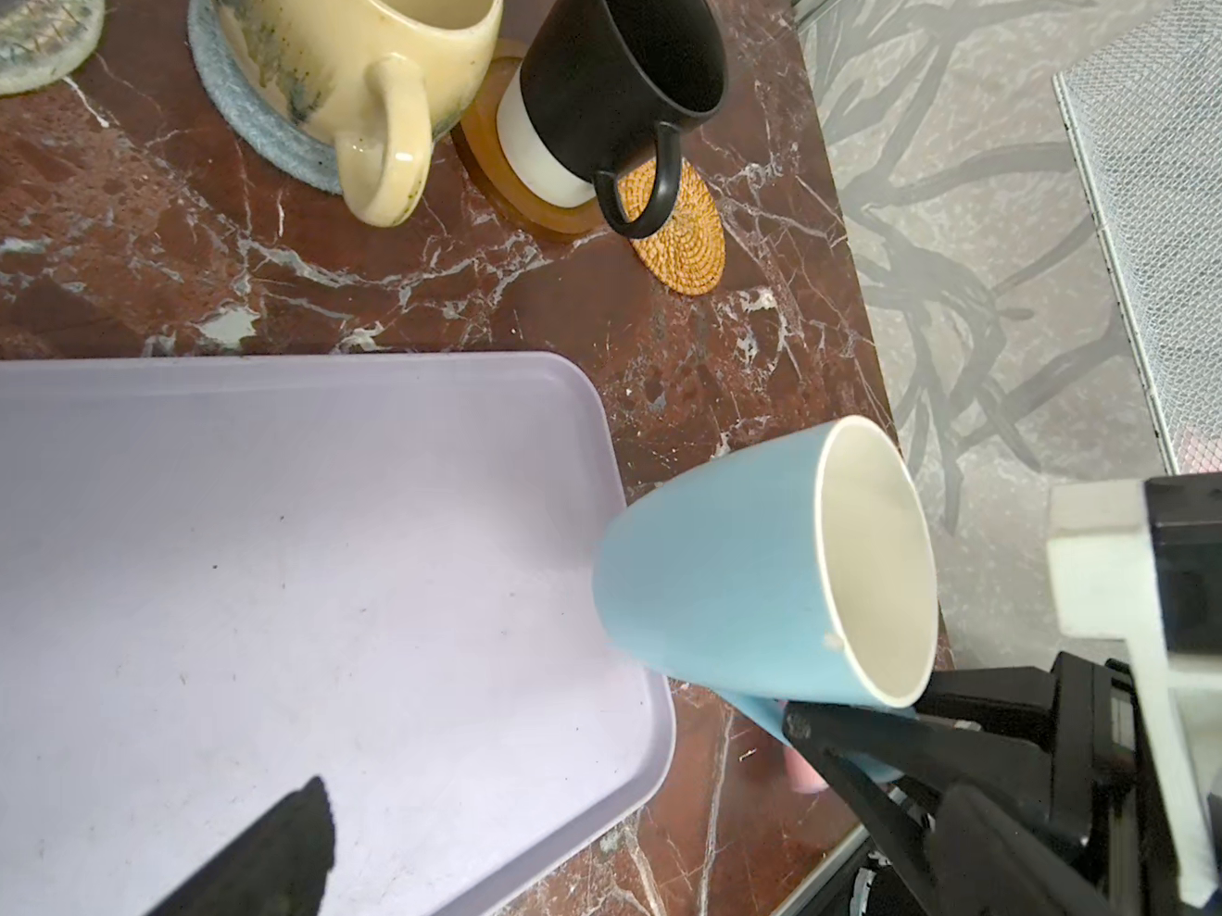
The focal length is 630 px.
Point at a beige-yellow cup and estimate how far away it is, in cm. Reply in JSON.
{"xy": [359, 6], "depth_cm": 20.8}
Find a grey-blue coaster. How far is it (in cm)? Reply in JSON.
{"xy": [284, 145], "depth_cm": 26.8}
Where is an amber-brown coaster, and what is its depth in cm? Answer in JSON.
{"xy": [686, 250], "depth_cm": 44.3}
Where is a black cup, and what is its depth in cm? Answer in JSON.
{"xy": [624, 65], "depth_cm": 27.2}
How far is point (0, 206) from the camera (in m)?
0.21
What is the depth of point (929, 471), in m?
0.68
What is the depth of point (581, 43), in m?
0.28
